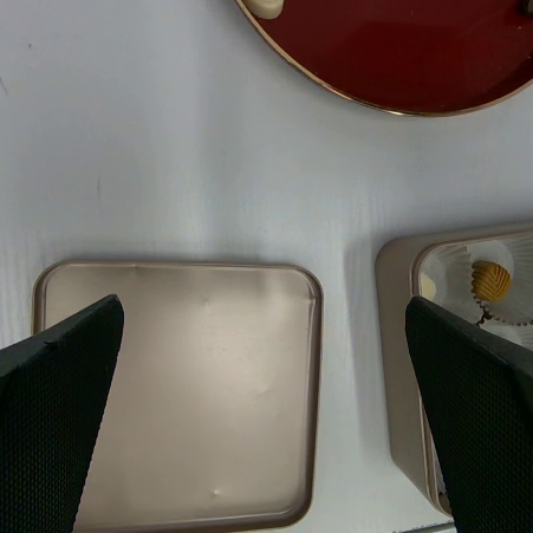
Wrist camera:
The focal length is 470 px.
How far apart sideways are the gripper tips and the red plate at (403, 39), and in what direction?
97 mm to the right

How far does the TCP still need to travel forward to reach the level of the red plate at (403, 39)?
~241 mm

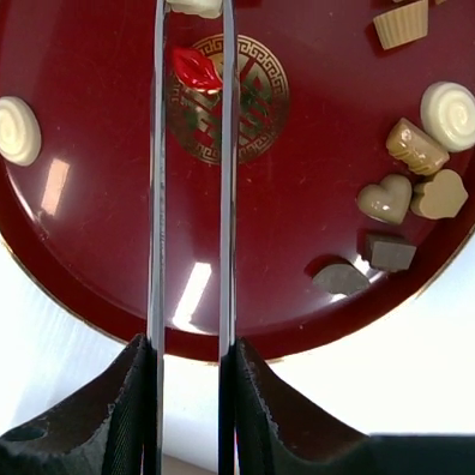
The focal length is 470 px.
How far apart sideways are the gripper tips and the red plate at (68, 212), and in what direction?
78 mm to the left

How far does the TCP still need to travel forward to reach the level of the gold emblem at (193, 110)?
~164 mm

